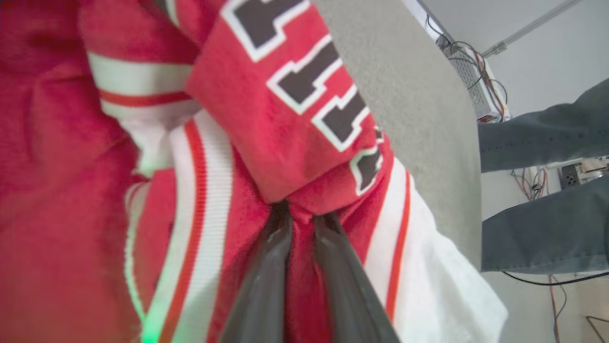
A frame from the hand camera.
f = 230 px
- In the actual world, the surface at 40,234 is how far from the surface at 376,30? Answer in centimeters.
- 27.7 centimeters
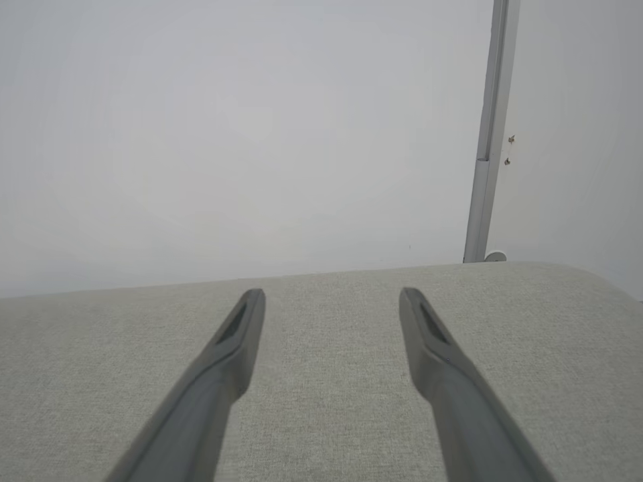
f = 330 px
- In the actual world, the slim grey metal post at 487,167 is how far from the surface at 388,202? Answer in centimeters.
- 18.9 centimeters
